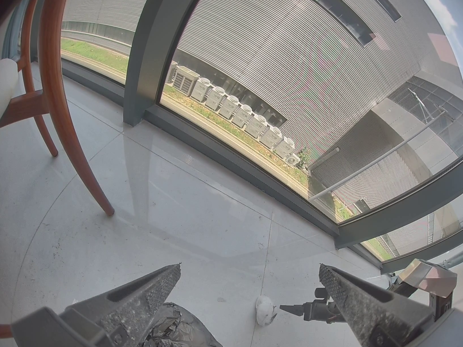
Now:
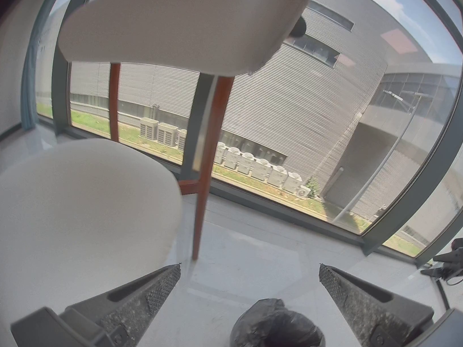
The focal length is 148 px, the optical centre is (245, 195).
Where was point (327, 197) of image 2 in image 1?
[314, 171]
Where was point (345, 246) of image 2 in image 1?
[318, 233]
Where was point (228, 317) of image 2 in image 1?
hidden
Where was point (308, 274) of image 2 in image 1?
[262, 261]
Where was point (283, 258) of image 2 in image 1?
[235, 234]
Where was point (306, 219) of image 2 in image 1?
[281, 189]
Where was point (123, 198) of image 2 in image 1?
out of view
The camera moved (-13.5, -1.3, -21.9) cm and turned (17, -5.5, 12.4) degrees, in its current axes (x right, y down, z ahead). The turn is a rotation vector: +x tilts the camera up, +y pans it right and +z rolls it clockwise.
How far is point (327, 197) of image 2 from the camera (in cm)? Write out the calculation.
Same point in image 1: (314, 171)
Lens distortion: too large to triangulate
Depth ≈ 91.4 cm
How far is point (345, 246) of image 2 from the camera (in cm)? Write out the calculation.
Same point in image 1: (318, 233)
Lens distortion: too large to triangulate
Depth ≈ 98.1 cm
